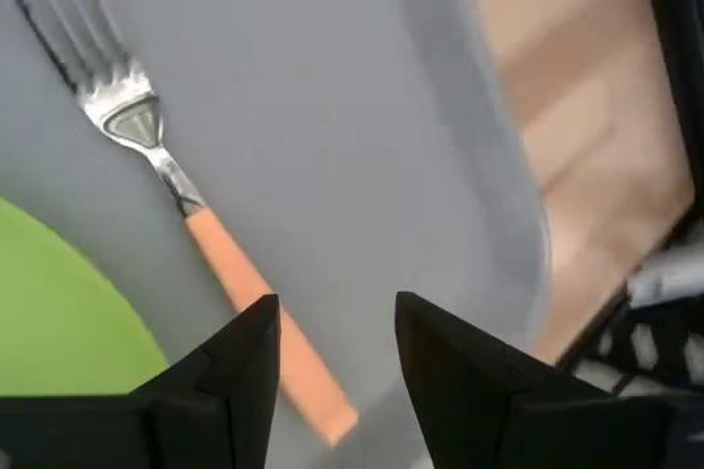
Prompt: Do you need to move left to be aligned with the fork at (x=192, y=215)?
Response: yes

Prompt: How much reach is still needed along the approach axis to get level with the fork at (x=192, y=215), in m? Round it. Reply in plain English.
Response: Around 0.05 meters forward.

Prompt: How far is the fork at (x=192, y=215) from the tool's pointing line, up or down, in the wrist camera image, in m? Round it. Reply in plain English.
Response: The fork at (x=192, y=215) is 0.01 meters up.

